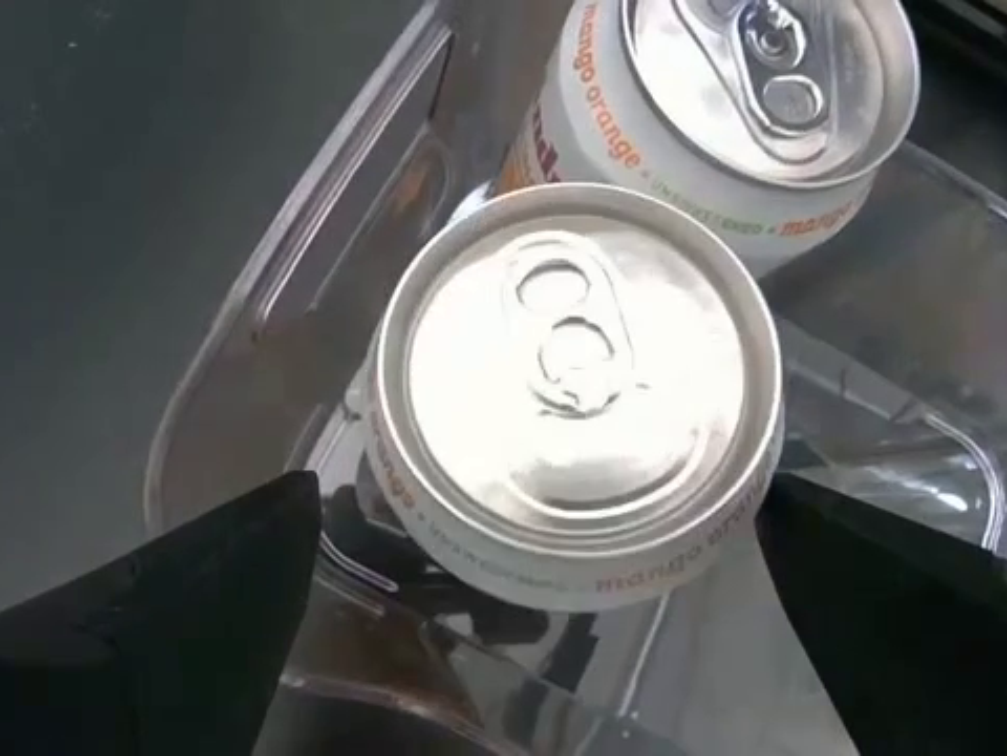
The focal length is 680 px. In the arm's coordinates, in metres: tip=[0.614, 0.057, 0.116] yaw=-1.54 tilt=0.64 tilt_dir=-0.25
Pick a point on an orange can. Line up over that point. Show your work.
Orange can: at (573, 393)
Going straight down, the gripper lands at: (553, 503)
Gap right in the picture ≈ -0.002 m
Gap up in the picture ≈ 0.013 m
Picture right, in the arm's axes = (cos(yaw), sin(yaw)) = (cos(-1.54), sin(-1.54)) = (0.031, -1.000)
Picture up, in the arm's axes = (-sin(yaw), cos(yaw)) = (1.000, 0.031)
Move = gap right × picture right + gap up × picture up = -0.002 × (0.031, -1.000) + 0.013 × (1.000, 0.031) = (0.013, 0.002) m
New position = tip + move = (0.614, 0.057) + (0.013, 0.002) = (0.627, 0.059) m
Length of the move = √(0.013² + 0.002²) = 0.013 m
Lined up to begin with (within 0.02 m)? 0.013 < 0.02, so yes
